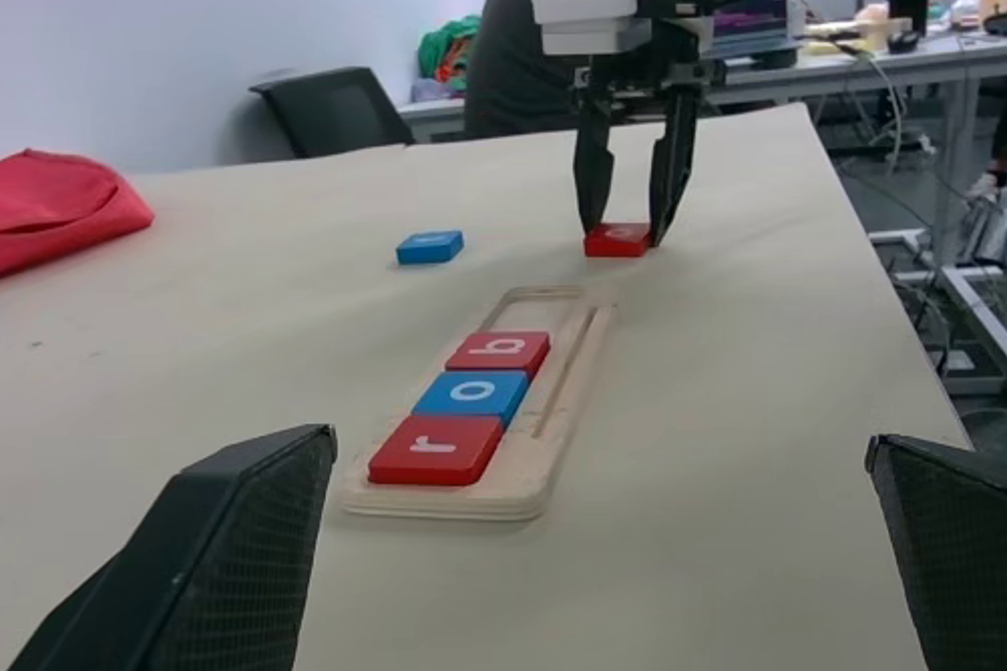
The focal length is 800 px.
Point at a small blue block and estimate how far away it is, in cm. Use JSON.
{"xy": [423, 248], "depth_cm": 43.2}
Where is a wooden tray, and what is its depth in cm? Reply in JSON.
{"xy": [513, 493], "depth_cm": 20.9}
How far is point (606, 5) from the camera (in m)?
0.34
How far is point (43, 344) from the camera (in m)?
0.40
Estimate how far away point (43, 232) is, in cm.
53.9
